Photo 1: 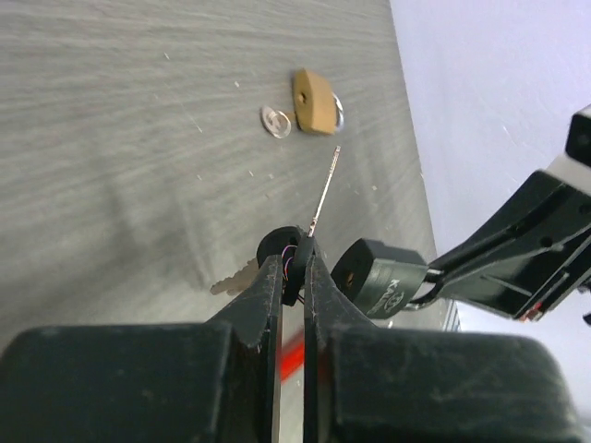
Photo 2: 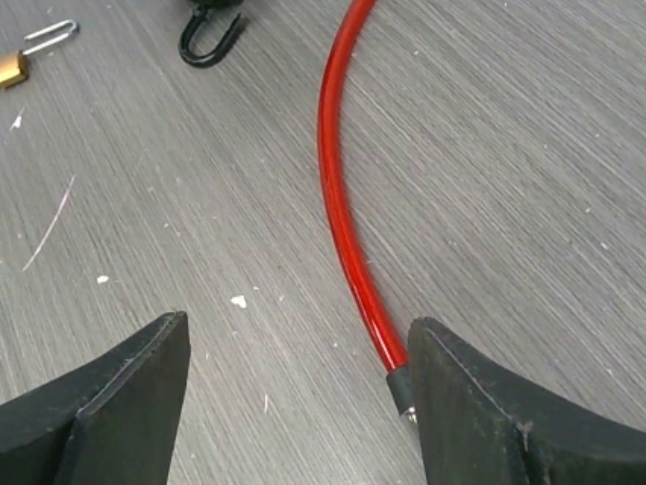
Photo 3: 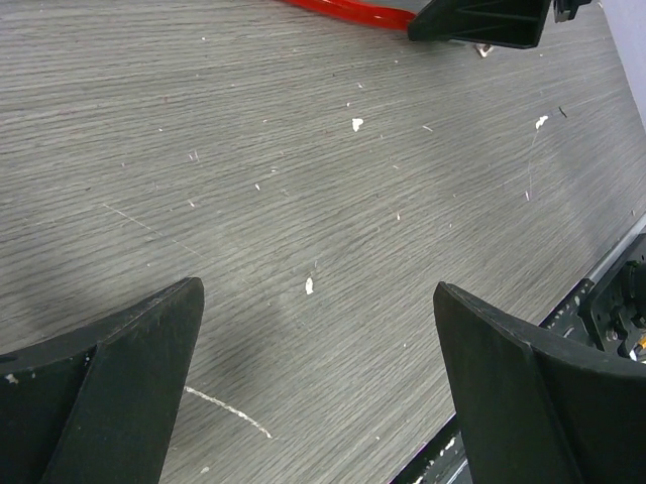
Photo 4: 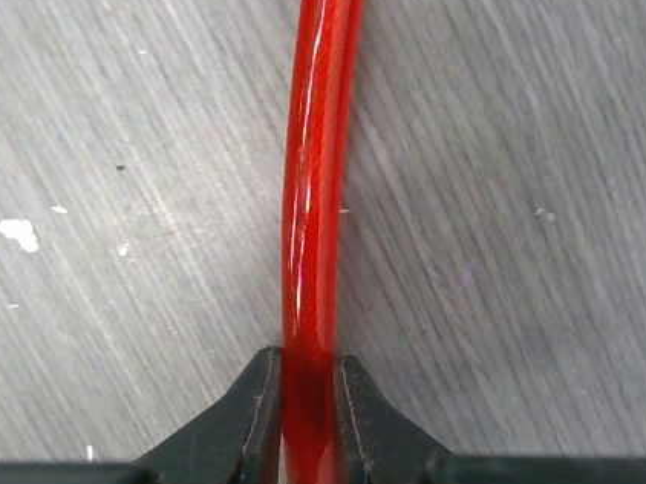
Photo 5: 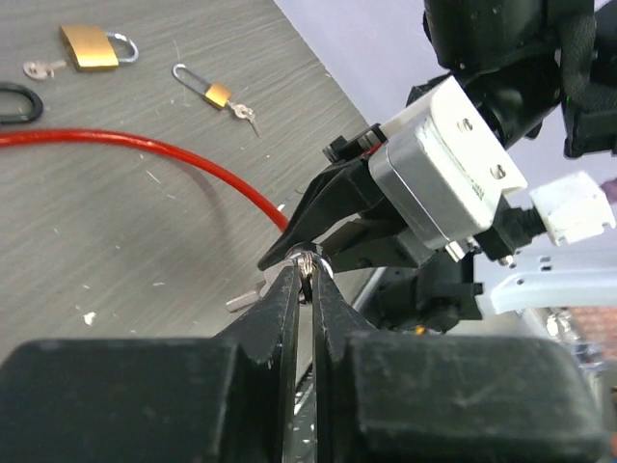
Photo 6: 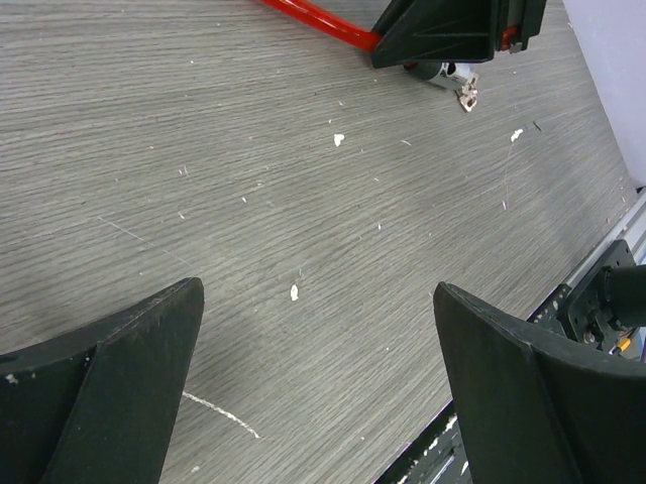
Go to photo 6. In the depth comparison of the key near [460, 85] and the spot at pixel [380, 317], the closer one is the spot at pixel [380, 317].
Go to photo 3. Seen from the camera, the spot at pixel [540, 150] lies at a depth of 366 millimeters.
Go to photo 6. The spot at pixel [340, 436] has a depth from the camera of 213 millimeters.
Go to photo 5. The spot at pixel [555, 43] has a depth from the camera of 182 millimeters.
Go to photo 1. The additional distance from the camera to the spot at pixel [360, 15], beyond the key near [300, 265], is 294 millimeters.
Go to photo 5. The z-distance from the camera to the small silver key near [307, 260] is 162 millimeters.
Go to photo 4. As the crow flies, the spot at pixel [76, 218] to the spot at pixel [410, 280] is 85 millimeters.
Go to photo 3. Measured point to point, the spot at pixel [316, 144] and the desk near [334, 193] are 29 millimeters apart.
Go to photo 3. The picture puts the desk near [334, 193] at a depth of 224 millimeters.
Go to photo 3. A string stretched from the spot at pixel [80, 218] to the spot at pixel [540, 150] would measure 374 millimeters.
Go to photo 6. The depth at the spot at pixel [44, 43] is 171 millimeters.
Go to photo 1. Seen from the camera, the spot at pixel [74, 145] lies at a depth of 145 millimeters.
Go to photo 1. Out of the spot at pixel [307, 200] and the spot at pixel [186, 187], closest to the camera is the spot at pixel [186, 187].
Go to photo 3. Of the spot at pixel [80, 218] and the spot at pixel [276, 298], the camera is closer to the spot at pixel [80, 218].
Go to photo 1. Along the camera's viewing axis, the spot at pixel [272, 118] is 257 millimeters out.
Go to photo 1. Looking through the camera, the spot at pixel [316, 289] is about 104 millimeters away.
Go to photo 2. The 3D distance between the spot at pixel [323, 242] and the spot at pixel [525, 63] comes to 163 millimeters.
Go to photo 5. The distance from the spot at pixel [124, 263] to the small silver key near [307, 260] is 255 millimeters.
